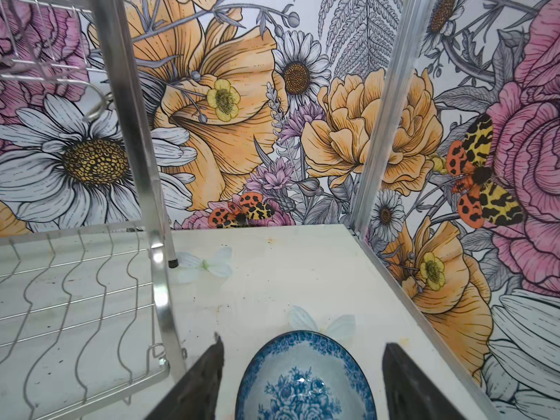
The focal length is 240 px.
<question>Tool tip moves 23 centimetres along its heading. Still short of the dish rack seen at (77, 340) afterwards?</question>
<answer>nope</answer>
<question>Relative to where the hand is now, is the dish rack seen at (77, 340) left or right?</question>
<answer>left</answer>
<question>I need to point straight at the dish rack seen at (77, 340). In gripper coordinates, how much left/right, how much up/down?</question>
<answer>left by 28.0 centimetres / down by 16.7 centimetres</answer>
